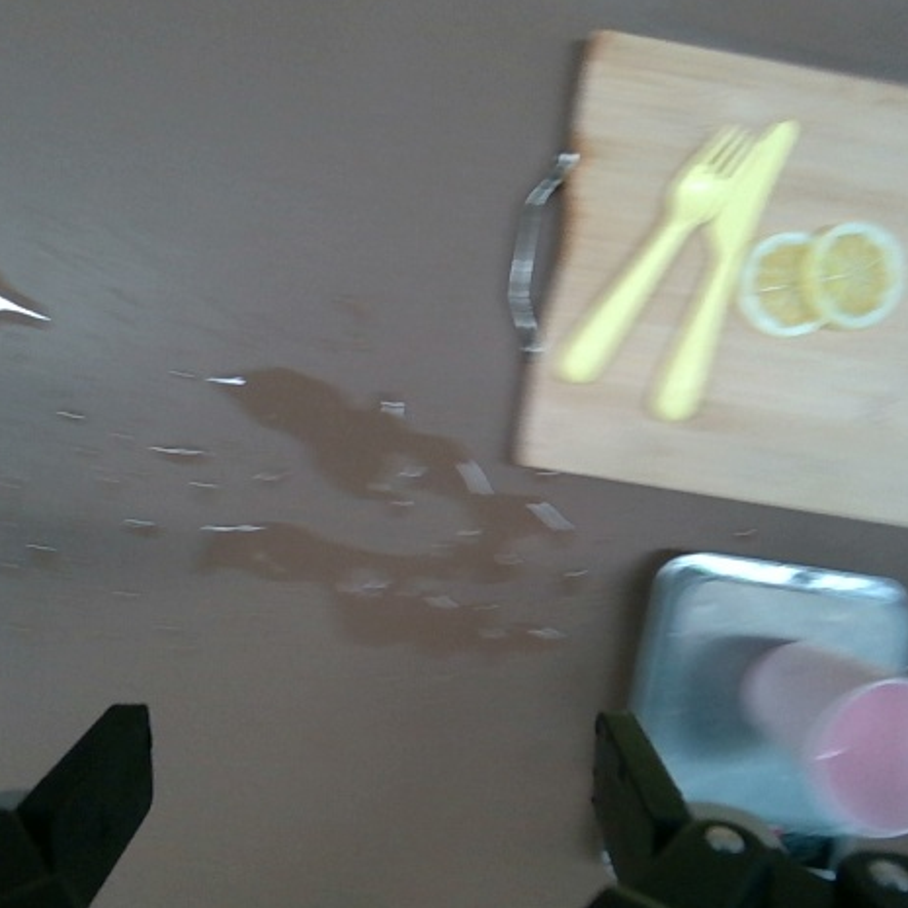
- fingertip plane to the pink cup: 0.173 metres
